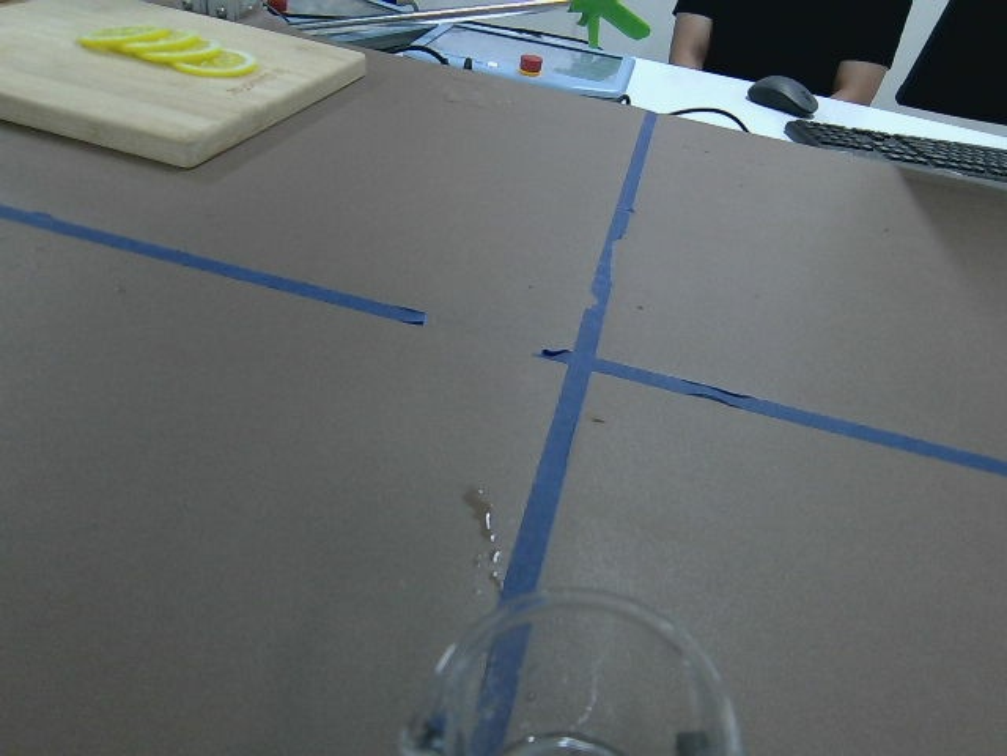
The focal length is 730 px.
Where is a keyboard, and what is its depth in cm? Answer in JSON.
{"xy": [977, 161], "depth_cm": 96.6}
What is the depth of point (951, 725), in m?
0.201
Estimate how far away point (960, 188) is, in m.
0.589
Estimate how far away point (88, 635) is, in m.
0.185
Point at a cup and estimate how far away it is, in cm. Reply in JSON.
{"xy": [575, 670], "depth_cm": 19.3}
